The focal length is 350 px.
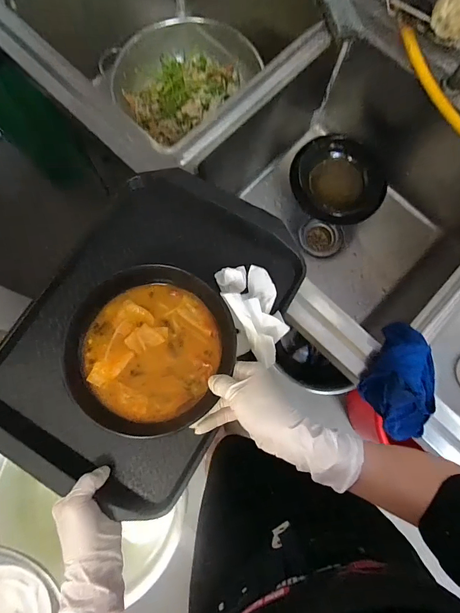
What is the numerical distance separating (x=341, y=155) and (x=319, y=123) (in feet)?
0.482

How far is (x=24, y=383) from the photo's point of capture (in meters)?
0.453

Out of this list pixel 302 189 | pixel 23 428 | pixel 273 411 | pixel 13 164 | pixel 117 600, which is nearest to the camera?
pixel 273 411

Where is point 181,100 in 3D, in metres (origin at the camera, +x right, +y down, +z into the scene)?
(-0.126, -0.539, 0.920)

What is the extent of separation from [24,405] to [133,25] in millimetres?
1013

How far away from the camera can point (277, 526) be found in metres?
0.509

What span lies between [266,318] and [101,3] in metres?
0.943

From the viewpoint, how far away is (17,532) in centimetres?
85.5

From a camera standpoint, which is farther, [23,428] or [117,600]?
[23,428]

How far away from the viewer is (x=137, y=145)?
622 mm

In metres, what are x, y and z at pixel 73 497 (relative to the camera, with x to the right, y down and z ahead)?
(-0.169, 0.207, 0.380)

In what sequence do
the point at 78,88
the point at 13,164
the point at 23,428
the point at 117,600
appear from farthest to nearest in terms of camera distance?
the point at 13,164 > the point at 78,88 > the point at 23,428 > the point at 117,600

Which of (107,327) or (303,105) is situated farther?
(303,105)

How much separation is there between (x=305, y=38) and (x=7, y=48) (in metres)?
0.556

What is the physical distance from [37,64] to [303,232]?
2.128ft

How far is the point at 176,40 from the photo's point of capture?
91.4 centimetres

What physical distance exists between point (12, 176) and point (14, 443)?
1537 mm

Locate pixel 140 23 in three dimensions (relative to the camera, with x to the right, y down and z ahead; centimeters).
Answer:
(-24.1, -76.0, 94.4)

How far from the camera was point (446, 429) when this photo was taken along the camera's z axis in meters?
0.543

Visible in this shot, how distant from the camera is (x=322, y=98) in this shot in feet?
2.785

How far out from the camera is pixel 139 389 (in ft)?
1.320

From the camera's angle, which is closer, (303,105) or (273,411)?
(273,411)

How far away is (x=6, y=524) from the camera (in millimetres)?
816
